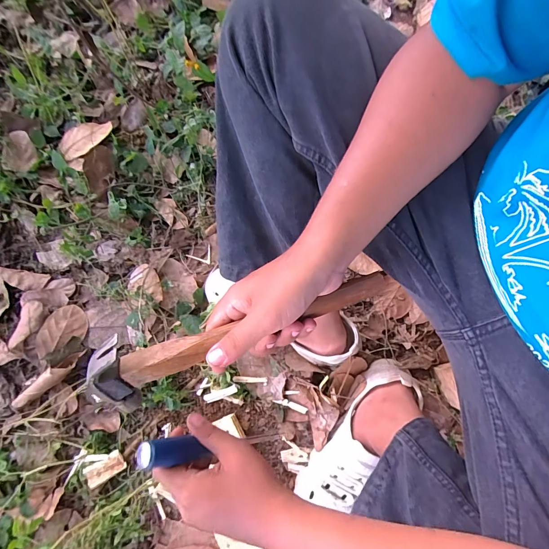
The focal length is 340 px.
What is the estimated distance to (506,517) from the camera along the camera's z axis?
10.67 inches

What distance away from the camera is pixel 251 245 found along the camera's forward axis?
0.439 meters

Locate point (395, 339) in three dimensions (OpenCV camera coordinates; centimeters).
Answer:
(21.2, 11.4, 59.6)

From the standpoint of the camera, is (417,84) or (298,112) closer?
(417,84)

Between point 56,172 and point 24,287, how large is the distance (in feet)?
0.744

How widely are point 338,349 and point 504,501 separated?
27.4cm

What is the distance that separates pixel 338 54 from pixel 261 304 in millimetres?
237

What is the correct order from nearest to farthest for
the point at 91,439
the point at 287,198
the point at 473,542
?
the point at 473,542
the point at 287,198
the point at 91,439

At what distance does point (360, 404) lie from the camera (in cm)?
52.0

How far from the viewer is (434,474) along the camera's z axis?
37.7 centimetres

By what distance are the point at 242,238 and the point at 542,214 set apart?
0.993 feet

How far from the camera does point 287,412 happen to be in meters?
0.571

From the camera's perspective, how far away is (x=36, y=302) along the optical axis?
0.577 meters

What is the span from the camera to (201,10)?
2.534 feet

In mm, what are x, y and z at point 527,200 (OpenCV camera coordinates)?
(175, -51, 236)

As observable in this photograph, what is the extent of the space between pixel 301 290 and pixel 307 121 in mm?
161

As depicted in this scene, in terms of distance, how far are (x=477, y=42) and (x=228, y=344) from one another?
298mm

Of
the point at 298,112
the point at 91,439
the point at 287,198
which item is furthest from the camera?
the point at 91,439

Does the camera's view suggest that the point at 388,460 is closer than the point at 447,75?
No

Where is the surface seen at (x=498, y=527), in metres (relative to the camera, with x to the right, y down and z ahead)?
(0.179, 0.202, 0.272)

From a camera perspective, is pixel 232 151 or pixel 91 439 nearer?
pixel 232 151

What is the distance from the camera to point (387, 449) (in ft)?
1.439

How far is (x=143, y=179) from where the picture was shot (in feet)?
2.171
